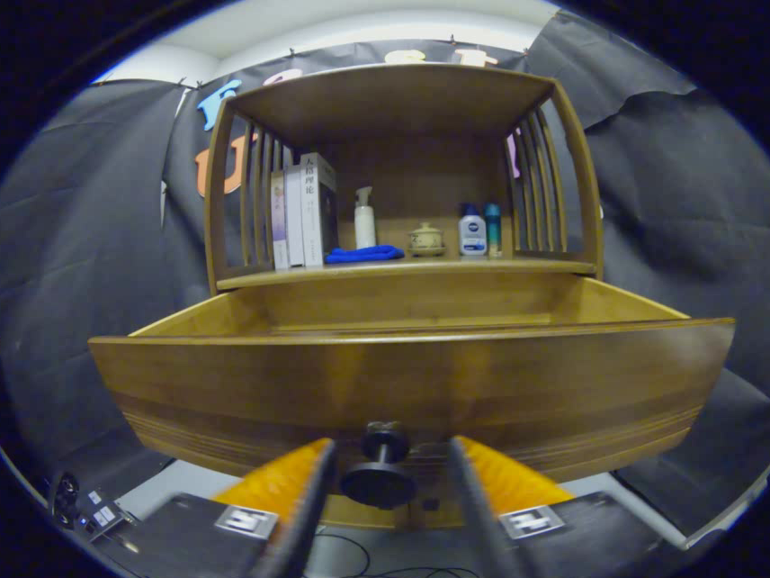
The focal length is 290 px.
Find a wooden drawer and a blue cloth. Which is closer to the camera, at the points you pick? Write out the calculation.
Wooden drawer: pixel (407, 379), depth: about 13.7 cm
Blue cloth: pixel (362, 255), depth: about 53.7 cm
Depths: 13.7 < 53.7
Closer: wooden drawer
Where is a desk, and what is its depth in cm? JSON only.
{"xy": [407, 267], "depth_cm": 33.9}
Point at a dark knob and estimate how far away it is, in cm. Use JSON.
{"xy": [380, 468], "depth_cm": 11.1}
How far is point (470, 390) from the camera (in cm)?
13.8
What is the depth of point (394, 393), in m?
0.141
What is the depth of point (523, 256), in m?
0.576
